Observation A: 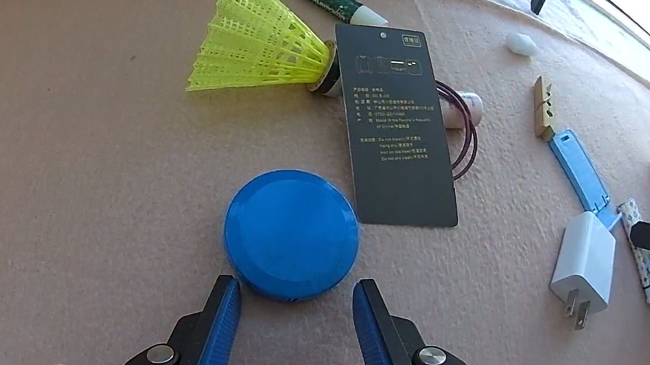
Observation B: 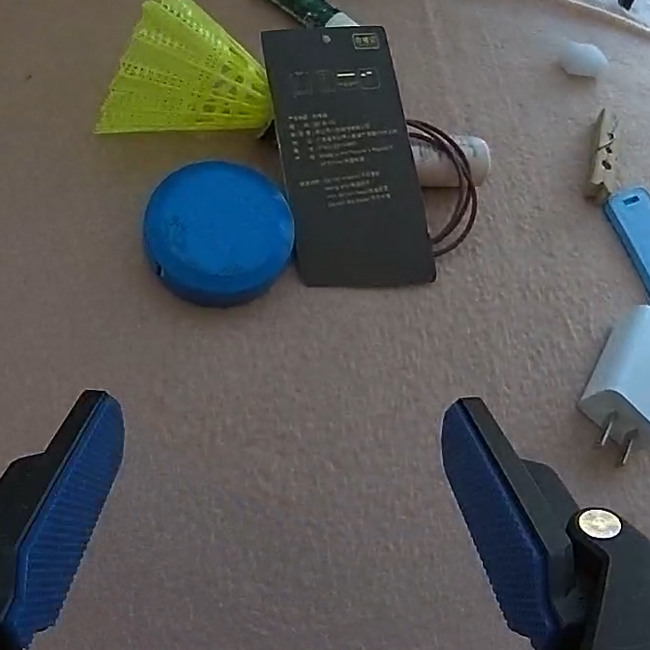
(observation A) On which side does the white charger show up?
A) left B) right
B
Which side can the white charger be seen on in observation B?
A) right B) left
A
